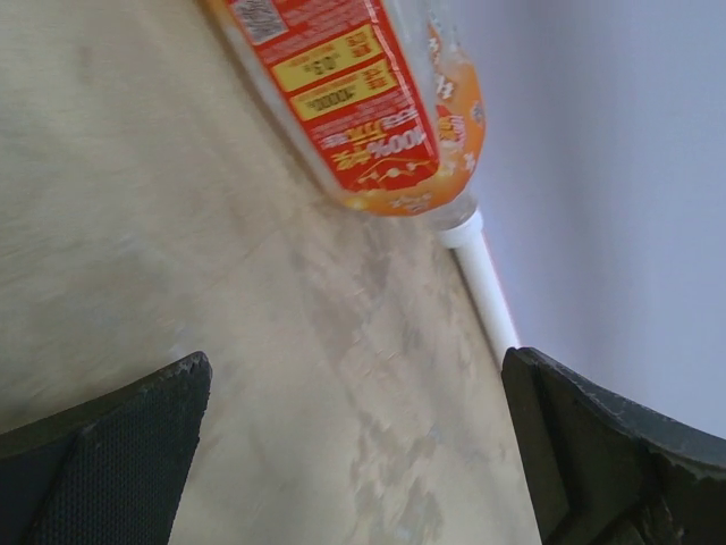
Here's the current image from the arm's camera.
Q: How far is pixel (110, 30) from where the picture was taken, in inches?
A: 5.9
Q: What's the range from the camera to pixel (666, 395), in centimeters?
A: 44.9
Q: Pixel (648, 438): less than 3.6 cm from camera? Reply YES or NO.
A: NO
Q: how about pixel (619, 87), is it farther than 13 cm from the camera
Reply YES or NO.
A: YES
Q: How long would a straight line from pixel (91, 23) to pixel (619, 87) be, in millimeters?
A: 273
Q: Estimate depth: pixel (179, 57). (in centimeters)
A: 17.0
